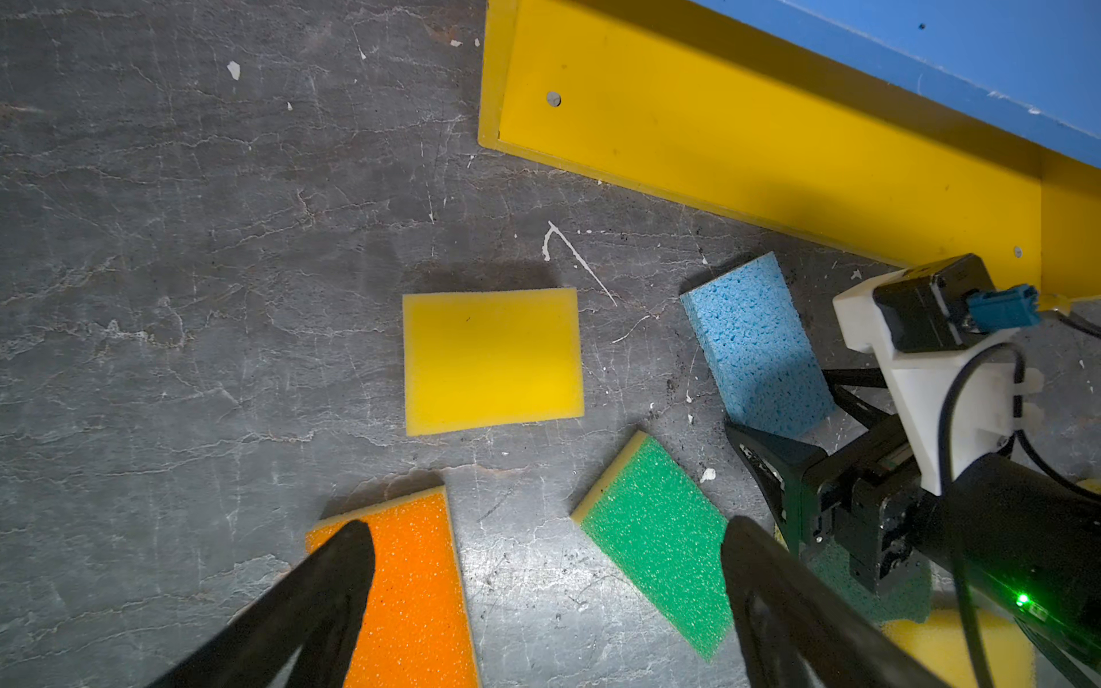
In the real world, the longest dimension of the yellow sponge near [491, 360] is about 9.7 cm.
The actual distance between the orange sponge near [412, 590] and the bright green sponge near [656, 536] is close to 14.2 cm.
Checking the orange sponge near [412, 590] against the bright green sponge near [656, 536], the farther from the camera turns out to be the bright green sponge.
